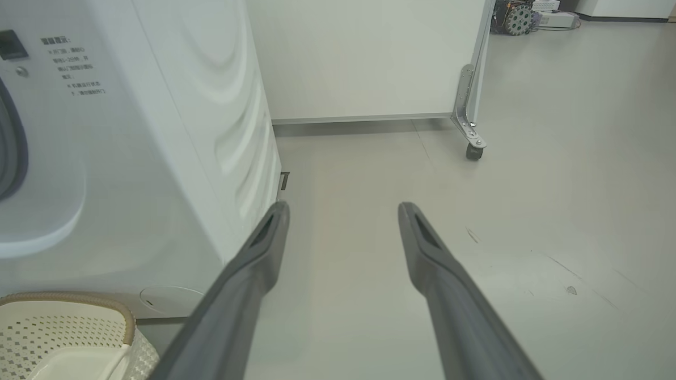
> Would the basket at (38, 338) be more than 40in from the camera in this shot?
No
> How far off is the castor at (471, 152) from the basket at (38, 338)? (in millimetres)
~1116mm
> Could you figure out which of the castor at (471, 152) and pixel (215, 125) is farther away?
The castor at (471, 152)
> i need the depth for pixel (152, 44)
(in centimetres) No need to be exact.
~26cm
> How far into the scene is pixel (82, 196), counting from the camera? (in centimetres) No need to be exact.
~30cm
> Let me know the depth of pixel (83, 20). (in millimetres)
~196mm
